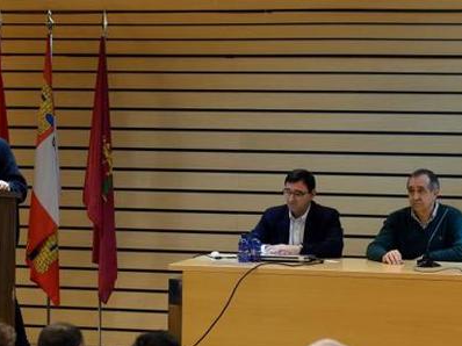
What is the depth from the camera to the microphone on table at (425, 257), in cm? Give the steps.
Edge pixels: (444, 209), (435, 267)
Actual size parallel to the image plane ~ 29.1 cm
Size in pixels = sqrt((444 - 435)**2 + (267 - 209)**2) = 59 px
Focal length ~ 1910 px
Distance from the camera = focal length * actual size / size in pixels = 1910 * 29.1 / 59 = 942.1 cm
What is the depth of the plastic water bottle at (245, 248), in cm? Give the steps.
Edge pixels: (245, 233), (244, 262)
Actual size parallel to the image plane ~ 15.1 cm
Size in pixels = sqrt((245 - 244)**2 + (262 - 233)**2) = 29 px
Distance from the camera = focal length * actual size / size in pixels = 1910 * 15.1 / 29 = 994.5 cm
